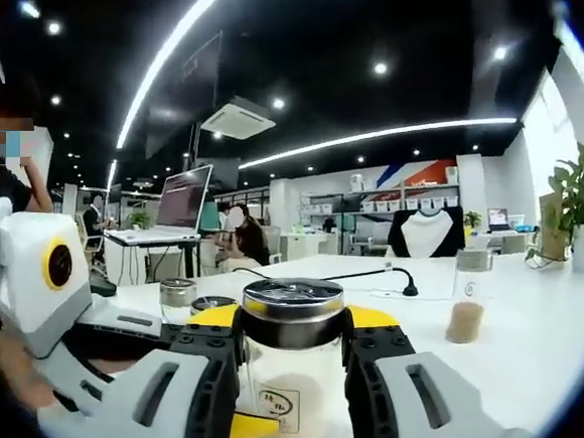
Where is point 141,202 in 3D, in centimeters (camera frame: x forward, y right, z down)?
(518.0, -449.5, -44.6)

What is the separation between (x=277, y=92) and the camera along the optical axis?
110.70 inches

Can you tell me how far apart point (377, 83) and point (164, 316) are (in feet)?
11.064

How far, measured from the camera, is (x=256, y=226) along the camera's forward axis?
2184 mm

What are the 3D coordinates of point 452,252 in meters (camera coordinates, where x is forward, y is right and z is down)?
(0.797, 0.769, 0.166)

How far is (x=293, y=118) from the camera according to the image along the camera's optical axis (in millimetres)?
3588

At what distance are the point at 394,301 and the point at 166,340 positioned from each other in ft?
1.316

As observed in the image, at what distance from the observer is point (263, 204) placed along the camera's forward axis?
5824 millimetres

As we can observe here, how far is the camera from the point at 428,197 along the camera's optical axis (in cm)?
411.1

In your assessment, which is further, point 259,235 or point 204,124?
point 204,124

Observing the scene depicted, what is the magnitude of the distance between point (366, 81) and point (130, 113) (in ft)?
11.609

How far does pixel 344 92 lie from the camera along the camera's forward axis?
2.763 m

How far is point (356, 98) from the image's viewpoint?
289.2cm

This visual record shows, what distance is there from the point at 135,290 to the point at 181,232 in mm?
308

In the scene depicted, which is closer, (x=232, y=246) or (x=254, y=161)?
(x=232, y=246)

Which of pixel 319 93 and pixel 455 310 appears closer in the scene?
pixel 455 310

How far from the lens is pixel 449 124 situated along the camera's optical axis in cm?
258.0

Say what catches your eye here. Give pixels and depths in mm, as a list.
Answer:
- steel lid [293,311]: 88 mm
